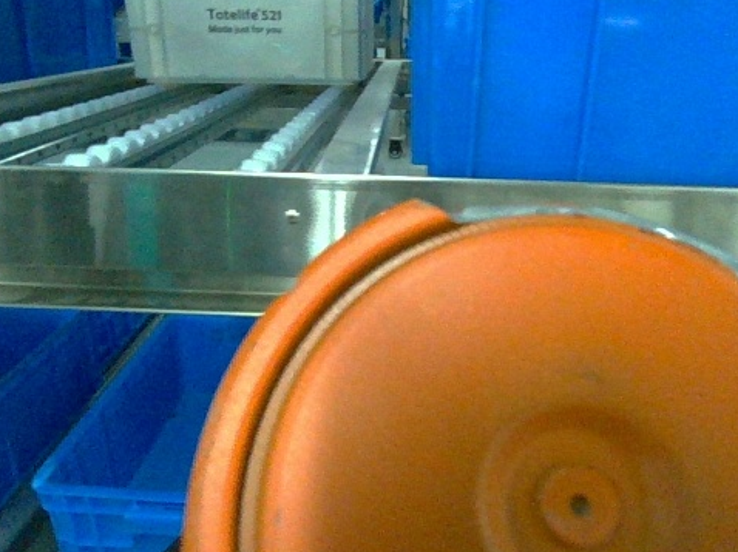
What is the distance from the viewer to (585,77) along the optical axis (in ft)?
1.131

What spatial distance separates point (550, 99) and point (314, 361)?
312 mm

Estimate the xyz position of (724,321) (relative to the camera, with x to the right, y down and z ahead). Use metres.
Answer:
(0.047, 0.006, 0.081)

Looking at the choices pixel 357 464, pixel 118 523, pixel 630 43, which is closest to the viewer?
pixel 357 464

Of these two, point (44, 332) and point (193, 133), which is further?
point (44, 332)

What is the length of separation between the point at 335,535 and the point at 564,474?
0.028 m

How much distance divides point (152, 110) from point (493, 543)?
3.227 ft

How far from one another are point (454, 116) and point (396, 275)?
11.79 inches

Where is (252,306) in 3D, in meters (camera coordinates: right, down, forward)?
(-0.076, 0.020, 0.412)

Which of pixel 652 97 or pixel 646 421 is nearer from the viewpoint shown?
pixel 646 421

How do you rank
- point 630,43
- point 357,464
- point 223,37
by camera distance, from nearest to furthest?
point 357,464 < point 630,43 < point 223,37

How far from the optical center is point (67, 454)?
0.718 metres

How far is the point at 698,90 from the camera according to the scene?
34.5 cm

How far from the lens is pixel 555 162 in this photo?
0.370 m

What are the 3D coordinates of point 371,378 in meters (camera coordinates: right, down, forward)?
(0.000, 0.013, 0.080)

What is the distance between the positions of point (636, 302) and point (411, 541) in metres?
0.042

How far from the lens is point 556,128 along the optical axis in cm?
36.0

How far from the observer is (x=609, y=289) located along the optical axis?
8.2cm

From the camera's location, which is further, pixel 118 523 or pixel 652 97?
pixel 118 523

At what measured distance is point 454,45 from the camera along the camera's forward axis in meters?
0.351

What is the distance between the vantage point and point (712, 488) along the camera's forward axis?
7.5 centimetres

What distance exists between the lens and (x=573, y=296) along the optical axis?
0.081 m

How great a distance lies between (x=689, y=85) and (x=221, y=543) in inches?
14.29
